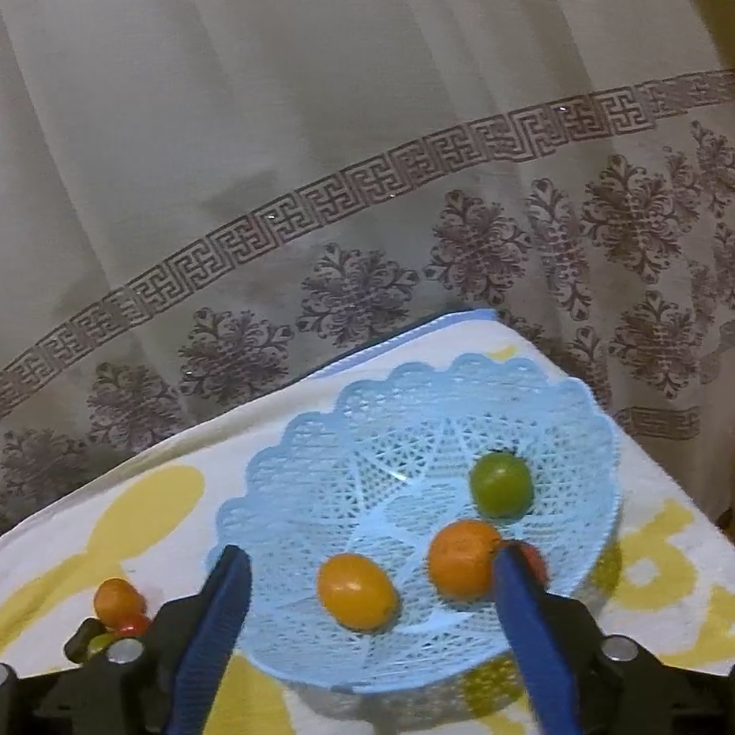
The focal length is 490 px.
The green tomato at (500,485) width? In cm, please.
About 3.4 centimetres
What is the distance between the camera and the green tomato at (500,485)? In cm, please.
About 23.8 centimetres
